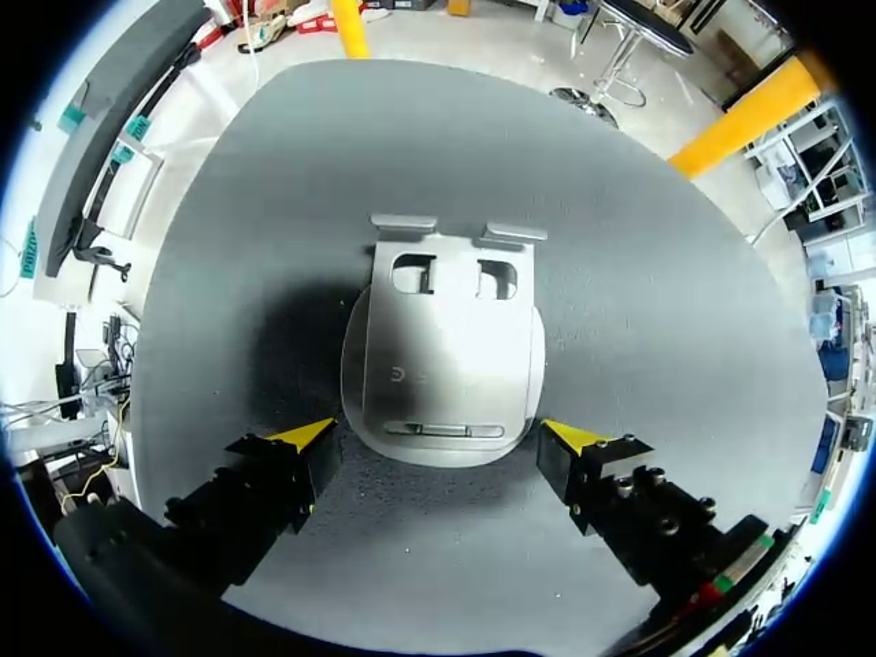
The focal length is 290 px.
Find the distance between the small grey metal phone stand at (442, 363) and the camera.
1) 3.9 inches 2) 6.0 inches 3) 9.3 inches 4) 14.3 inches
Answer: 1
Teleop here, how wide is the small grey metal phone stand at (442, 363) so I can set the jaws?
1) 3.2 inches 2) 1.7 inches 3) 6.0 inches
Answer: 1
